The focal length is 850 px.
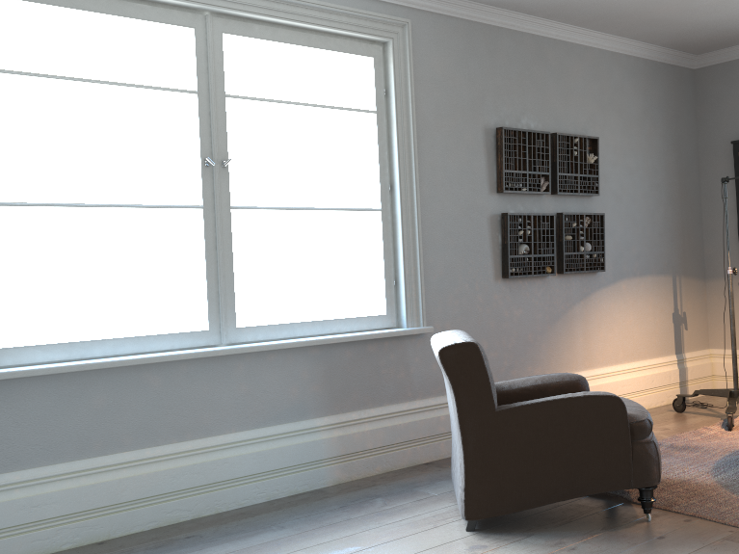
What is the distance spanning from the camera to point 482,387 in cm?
352

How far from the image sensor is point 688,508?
12.1 feet

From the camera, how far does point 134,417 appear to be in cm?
386

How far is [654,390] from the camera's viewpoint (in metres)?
6.38

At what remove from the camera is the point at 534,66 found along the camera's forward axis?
569 centimetres

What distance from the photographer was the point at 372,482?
4506mm

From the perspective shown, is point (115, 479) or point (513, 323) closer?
point (115, 479)

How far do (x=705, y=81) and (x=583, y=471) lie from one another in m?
4.54

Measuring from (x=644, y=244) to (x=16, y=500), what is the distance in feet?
15.4

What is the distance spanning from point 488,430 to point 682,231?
394 cm

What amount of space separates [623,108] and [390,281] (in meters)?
2.61

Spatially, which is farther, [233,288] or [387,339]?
[387,339]

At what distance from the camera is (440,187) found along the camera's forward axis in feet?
16.8

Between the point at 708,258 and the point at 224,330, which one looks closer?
the point at 224,330

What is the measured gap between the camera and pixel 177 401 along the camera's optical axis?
400 cm

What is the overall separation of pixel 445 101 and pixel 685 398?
2774 mm

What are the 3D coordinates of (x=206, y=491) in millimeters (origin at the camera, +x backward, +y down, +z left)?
(-4034, 1007, 763)

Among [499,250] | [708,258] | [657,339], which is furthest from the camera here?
[708,258]

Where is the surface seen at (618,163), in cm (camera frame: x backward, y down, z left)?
(-625, -84, -183)

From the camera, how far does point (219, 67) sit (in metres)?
4.23

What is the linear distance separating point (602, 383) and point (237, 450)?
2907 millimetres

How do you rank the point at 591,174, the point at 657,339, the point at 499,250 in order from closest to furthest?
the point at 499,250 < the point at 591,174 < the point at 657,339

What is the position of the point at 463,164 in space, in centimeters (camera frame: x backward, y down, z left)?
(-523, -69, -58)
